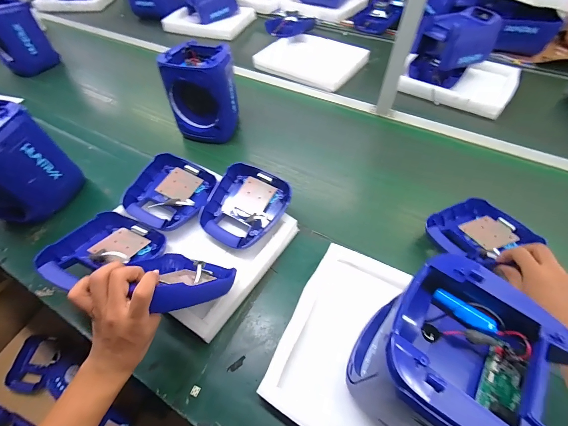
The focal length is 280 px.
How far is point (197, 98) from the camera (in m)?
0.707
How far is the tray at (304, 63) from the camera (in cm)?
111.2
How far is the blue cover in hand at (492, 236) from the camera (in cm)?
57.3
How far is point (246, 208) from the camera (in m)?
0.569
